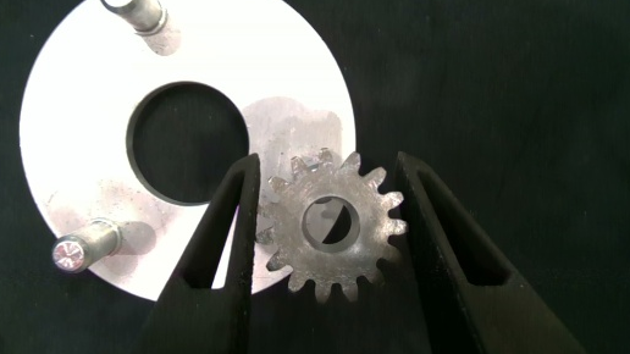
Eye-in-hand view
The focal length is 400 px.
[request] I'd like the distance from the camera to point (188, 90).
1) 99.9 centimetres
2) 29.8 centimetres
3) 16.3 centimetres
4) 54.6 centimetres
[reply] 3) 16.3 centimetres
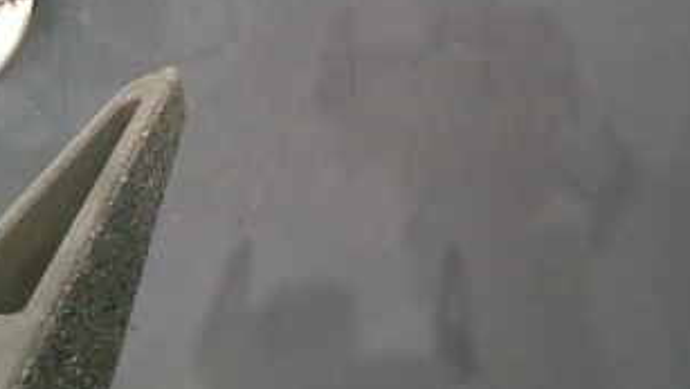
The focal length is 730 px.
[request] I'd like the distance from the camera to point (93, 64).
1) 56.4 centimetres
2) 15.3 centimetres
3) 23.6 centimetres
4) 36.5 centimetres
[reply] 4) 36.5 centimetres
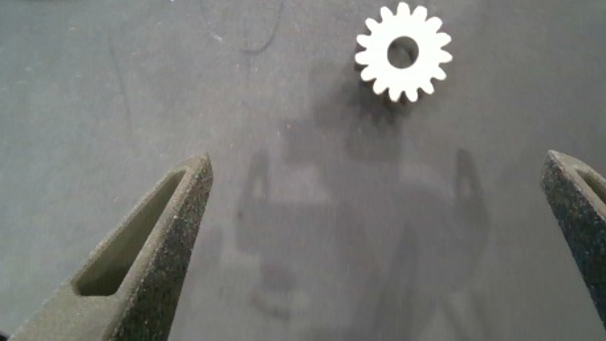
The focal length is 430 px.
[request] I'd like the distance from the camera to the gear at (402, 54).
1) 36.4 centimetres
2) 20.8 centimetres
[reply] 2) 20.8 centimetres
